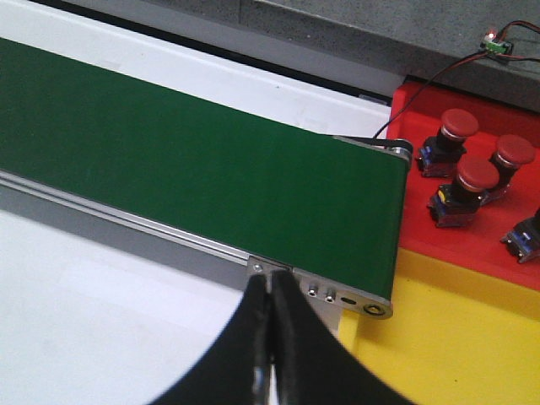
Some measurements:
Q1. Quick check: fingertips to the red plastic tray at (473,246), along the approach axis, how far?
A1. 285 mm

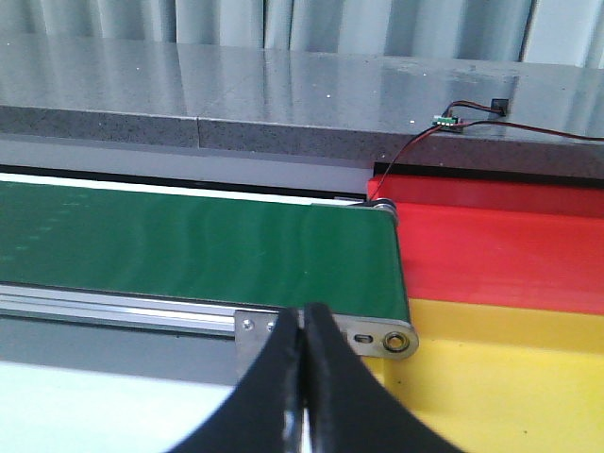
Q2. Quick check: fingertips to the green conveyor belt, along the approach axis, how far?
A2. 229 mm

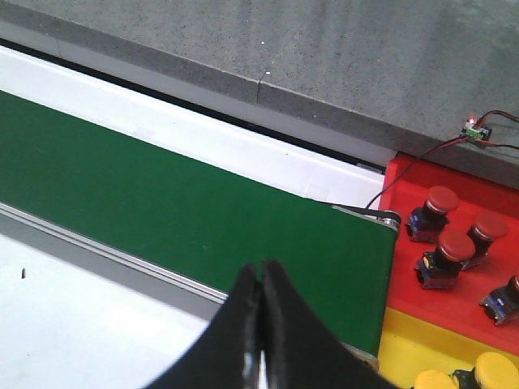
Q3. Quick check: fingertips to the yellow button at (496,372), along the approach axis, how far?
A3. 170 mm

